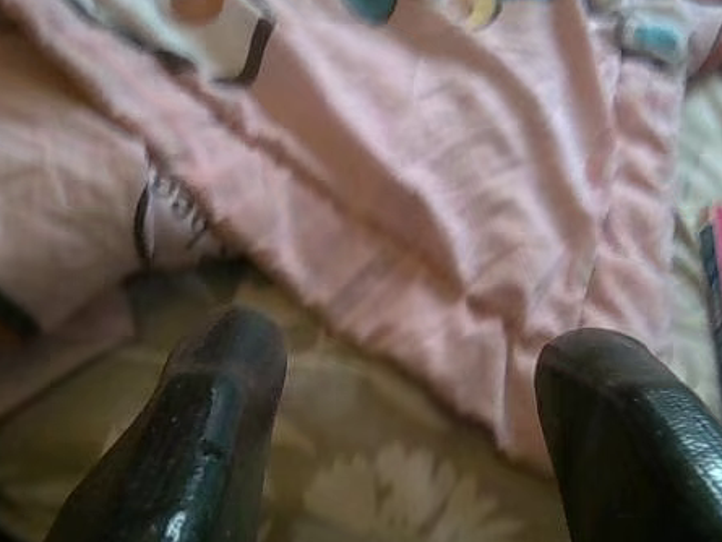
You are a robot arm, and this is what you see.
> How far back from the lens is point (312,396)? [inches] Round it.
approx. 12 in
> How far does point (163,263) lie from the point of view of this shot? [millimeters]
approx. 296 mm
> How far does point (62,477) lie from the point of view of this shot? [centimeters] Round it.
approx. 32 cm
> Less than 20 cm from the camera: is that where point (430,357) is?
nope
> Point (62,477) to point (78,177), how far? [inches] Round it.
approx. 6 in
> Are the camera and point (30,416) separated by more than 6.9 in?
yep
